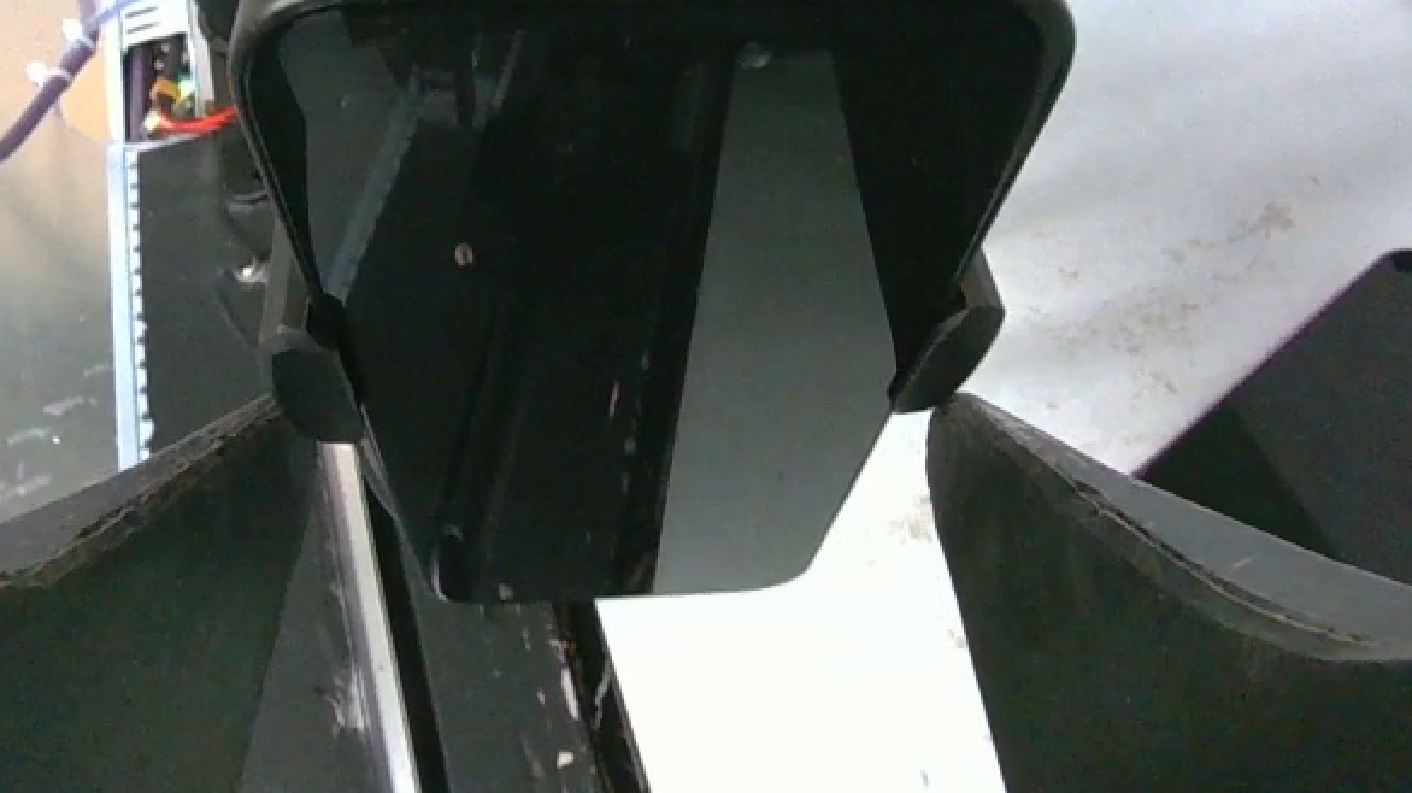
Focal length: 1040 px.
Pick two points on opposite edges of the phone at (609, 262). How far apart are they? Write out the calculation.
True size ≈ 7.2 cm
Edge pixels: (299, 266), (976, 258)
Size in the image = sqrt((976 - 299)^2 + (266 - 258)^2) = 677 px
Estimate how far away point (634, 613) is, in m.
0.31
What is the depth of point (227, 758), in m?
0.12
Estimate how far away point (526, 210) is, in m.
0.10
